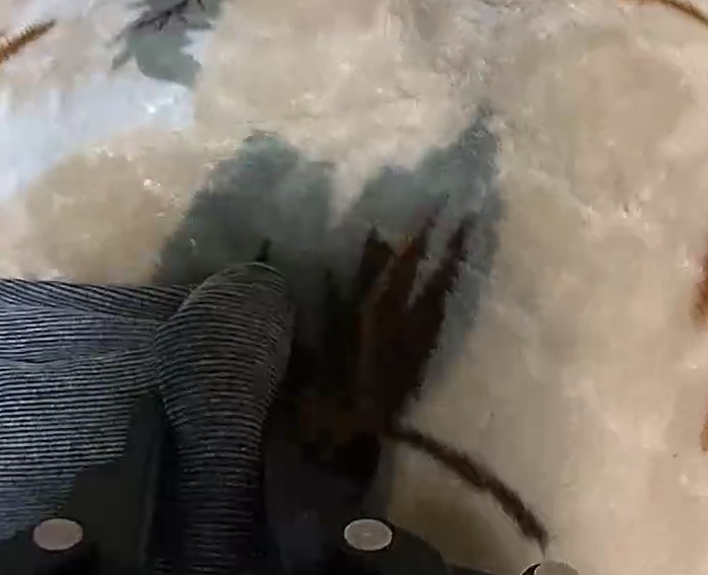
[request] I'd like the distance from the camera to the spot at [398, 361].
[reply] 12.4cm
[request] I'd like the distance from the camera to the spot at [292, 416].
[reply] 12.6cm
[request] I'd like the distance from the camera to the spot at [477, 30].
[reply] 13.2cm
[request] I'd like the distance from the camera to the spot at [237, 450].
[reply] 10.8cm
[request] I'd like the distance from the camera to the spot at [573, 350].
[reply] 11.1cm
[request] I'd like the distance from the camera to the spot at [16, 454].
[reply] 12.1cm
